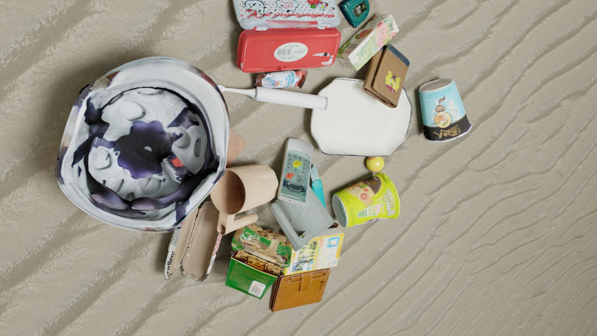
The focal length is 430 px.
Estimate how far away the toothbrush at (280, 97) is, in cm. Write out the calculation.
Opposite edges: (219, 88), (327, 103)
Actual span across the view ~ 20.2 cm
Span in the image = sqrt((327 - 219)**2 + (103 - 88)**2) = 109 px
Distance from the camera = focal length * actual span / span in the image = 430 * 20.2 / 109 = 79.7 cm
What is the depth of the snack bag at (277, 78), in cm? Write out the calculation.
Opposite edges: (256, 78), (305, 78)
Actual span across the view ~ 9.3 cm
Span in the image = 305 - 256 = 49 px
Distance from the camera = focal length * actual span / span in the image = 430 * 9.3 / 49 = 81.6 cm
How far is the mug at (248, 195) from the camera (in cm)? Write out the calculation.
Opposite edges: (227, 168), (227, 234)
Actual span across the view ~ 12.2 cm
Span in the image = 234 - 168 = 66 px
Distance from the camera = focal length * actual span / span in the image = 430 * 12.2 / 66 = 79.5 cm
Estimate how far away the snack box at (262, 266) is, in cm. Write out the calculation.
Opposite edges: (269, 229), (244, 292)
Actual span across the view ~ 13.6 cm
Span in the image = sqrt((269 - 244)**2 + (292 - 229)**2) = 68 px
Distance from the camera = focal length * actual span / span in the image = 430 * 13.6 / 68 = 86.0 cm
